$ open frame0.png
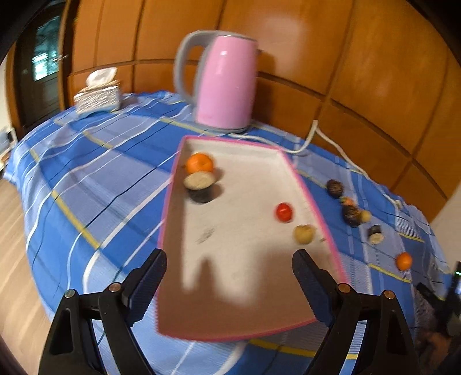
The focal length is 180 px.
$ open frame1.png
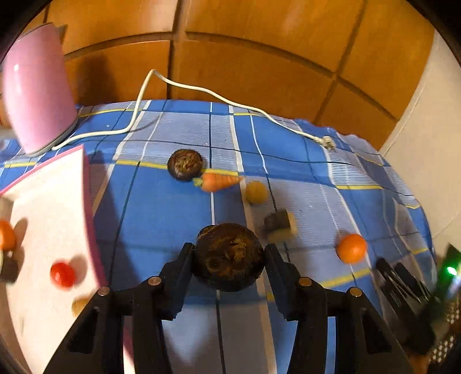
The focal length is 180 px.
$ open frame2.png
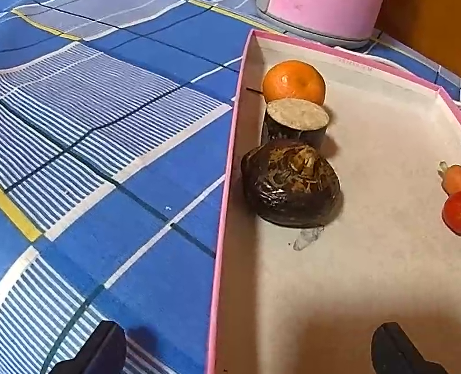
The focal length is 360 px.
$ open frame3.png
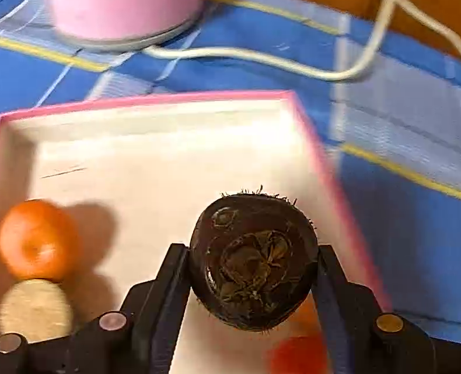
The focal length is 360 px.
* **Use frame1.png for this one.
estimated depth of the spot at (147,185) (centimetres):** 18.8
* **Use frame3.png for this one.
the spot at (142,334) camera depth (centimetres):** 7.4
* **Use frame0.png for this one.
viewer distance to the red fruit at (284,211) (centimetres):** 22.0
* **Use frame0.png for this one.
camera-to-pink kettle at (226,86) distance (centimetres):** 31.9
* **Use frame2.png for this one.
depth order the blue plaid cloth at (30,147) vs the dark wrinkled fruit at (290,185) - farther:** blue plaid cloth
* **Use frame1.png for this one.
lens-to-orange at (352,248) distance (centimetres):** 16.3
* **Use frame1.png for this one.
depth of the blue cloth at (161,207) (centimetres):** 17.7
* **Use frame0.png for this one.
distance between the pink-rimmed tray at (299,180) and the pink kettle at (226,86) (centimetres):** 24.6
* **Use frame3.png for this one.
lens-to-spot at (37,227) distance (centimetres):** 14.3
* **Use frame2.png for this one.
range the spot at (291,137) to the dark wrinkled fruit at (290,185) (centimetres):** 3.8
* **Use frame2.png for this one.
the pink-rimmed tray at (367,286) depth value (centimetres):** 15.2
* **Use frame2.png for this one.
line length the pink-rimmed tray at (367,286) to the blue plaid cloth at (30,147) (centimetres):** 19.6
